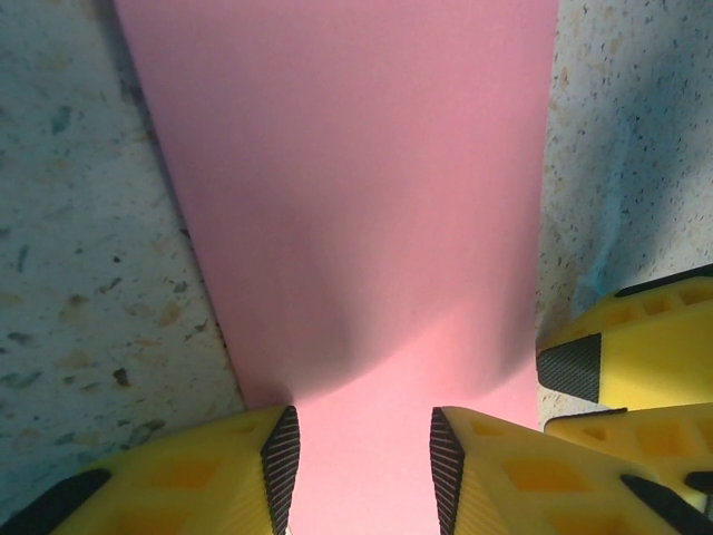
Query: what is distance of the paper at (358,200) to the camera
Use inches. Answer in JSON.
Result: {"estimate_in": 3.4}
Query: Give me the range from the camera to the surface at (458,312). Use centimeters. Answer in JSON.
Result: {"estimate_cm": 11.7}
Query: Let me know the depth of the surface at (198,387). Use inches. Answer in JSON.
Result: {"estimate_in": 3.1}
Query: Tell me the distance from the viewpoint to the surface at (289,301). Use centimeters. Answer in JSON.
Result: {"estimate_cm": 8.3}
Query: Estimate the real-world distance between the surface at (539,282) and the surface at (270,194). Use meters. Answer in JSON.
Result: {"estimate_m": 0.099}
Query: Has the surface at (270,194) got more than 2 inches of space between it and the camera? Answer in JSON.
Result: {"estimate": true}
